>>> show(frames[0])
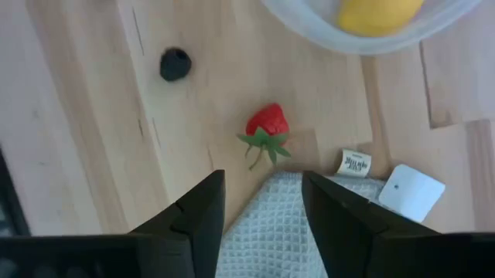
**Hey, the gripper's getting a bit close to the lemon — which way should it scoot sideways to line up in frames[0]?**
Right.

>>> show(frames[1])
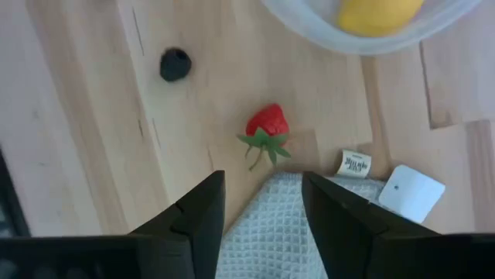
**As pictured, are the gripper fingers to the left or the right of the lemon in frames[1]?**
Left.

